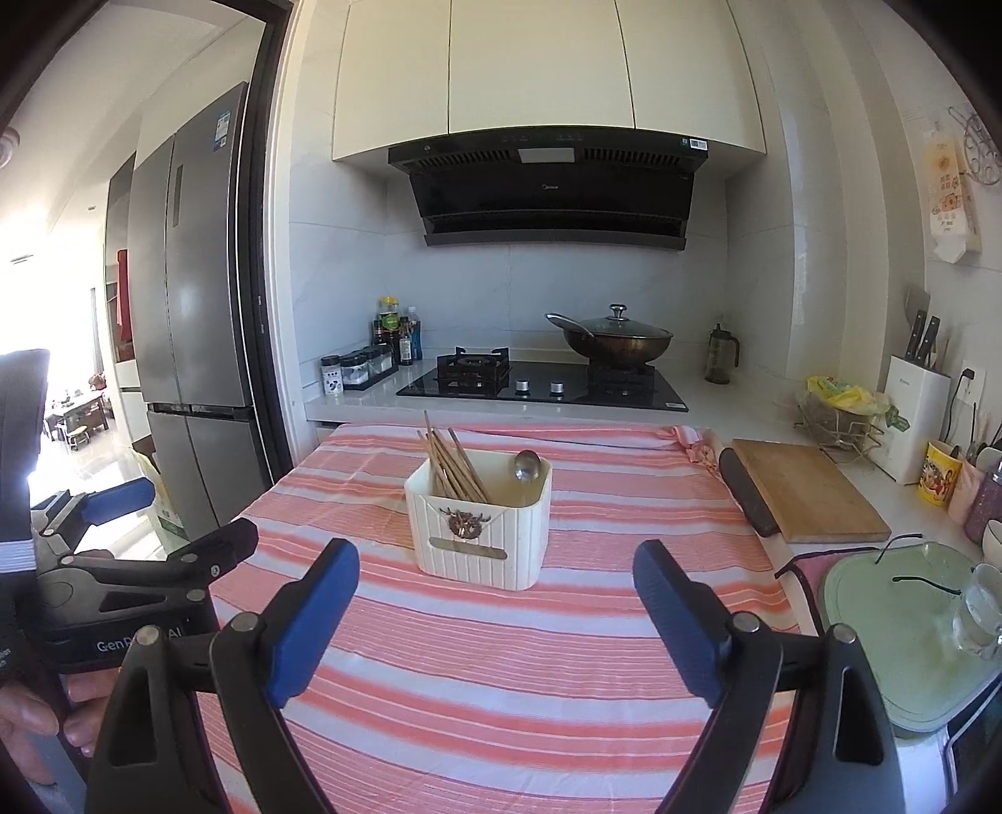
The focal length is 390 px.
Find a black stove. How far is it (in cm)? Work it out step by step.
Pixel: (461, 374)
Endpoints: (433, 371), (668, 384)
Span in the image = sqrt((668 - 433)^2 + (384 - 371)^2) = 235 px
Real span ≈ 70.0 cm
Distance from the camera = focal length * real span / span in the image = 390 * 70.0 / 235 = 116.2 cm
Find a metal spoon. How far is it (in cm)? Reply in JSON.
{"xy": [526, 464], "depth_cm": 50.1}
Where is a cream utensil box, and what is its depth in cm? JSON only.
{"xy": [464, 541], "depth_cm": 42.9}
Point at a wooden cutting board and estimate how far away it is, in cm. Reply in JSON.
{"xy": [812, 501], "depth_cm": 42.7}
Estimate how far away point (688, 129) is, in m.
0.67
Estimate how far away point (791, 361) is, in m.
0.73
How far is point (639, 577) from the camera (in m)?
0.12
